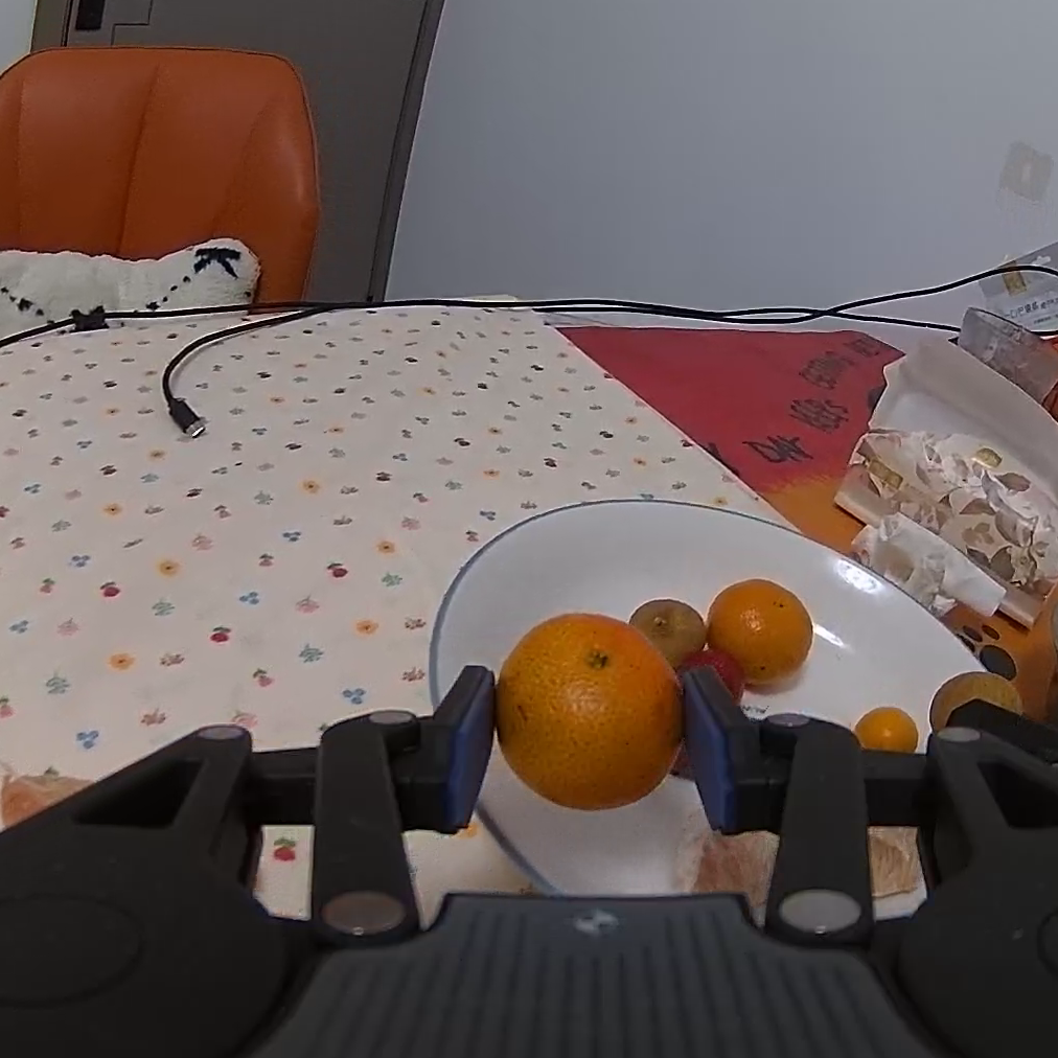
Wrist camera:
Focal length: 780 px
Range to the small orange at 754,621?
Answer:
Approximately 26.7 centimetres
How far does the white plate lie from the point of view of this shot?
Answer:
Approximately 29.1 centimetres
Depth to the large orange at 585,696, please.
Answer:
Approximately 14.0 centimetres
